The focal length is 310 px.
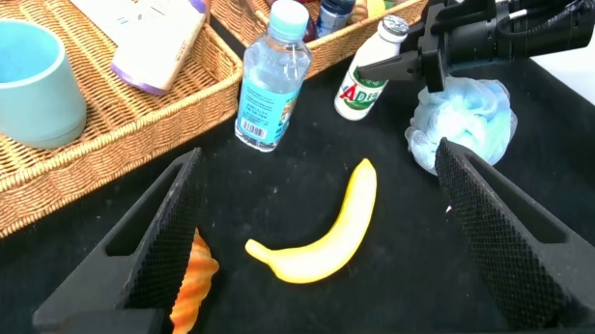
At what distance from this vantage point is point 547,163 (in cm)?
49.8

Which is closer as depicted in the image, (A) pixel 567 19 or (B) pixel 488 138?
(A) pixel 567 19

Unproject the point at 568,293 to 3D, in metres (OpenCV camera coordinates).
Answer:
(0.057, 0.027, 0.066)

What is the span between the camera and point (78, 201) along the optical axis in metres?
0.302

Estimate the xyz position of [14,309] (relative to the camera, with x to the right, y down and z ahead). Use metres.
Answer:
(-0.228, 0.115, 0.249)

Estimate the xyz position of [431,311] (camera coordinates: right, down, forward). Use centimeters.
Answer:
(14.2, 15.3, 33.0)

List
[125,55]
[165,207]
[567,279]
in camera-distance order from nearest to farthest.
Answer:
[567,279] < [165,207] < [125,55]

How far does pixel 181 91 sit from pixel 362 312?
0.331 meters

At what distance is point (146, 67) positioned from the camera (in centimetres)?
32.8

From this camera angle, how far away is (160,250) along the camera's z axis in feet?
0.286

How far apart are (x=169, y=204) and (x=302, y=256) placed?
0.224m

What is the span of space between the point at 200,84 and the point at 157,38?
89 millimetres

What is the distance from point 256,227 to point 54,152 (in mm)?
219

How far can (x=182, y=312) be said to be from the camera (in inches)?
9.67

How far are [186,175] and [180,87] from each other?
0.324 m

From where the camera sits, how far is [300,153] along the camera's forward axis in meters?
0.395

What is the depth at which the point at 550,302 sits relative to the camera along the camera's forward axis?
0.229 ft

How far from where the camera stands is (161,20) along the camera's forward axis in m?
0.314

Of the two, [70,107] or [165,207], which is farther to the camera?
[70,107]

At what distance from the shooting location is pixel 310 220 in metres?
0.352

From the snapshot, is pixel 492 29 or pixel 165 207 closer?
pixel 165 207

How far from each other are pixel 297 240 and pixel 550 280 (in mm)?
278

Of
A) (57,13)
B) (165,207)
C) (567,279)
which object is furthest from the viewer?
(57,13)
